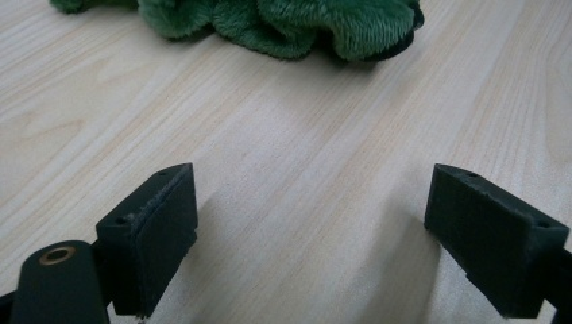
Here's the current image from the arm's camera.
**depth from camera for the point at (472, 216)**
Roughly 7.3 cm

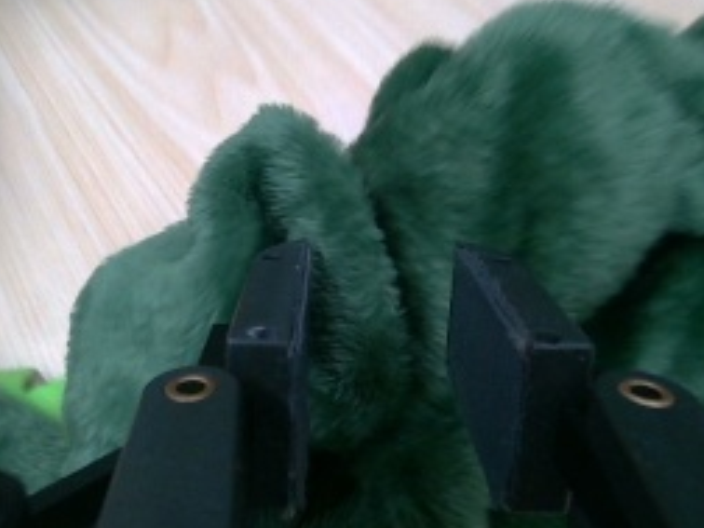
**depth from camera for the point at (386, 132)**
Roughly 12.4 cm

